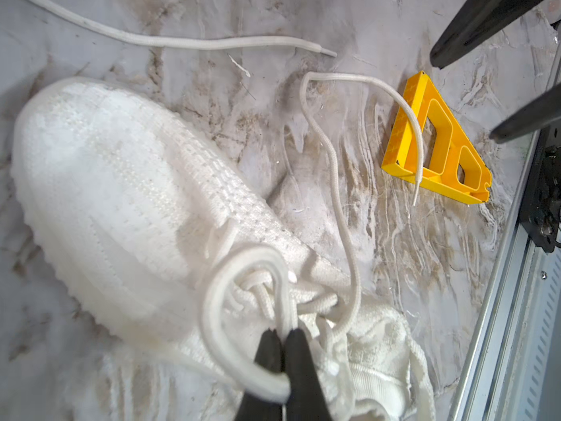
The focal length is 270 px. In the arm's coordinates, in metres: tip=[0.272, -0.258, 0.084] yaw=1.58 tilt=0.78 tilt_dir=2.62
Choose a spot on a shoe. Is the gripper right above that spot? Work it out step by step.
Shoe: pixel (143, 210)
Going straight down, the gripper lands at: (263, 329)
Error right in the image ~ -0.048 m
Error up in the image ~ 0.045 m
Image right, in the arm's axes = (cos(yaw), sin(yaw)) = (cos(1.58), sin(1.58)) = (-0.009, 1.000)
Image up, in the arm's axes = (-sin(yaw), cos(yaw)) = (-1.000, -0.009)
Move = error right * image right + error up * image up = -0.048 * (-0.009, 1.000) + 0.045 * (-1.000, -0.009) = (-0.045, -0.048) m
Target = tip + move = (0.272, -0.258) + (-0.045, -0.048) = (0.227, -0.306) m
Distance to move = sqrt((-0.045)**2 + (-0.048)**2) = 0.066 m
Lined up (within 0.02 m)? 0.066 >= 0.02, so no
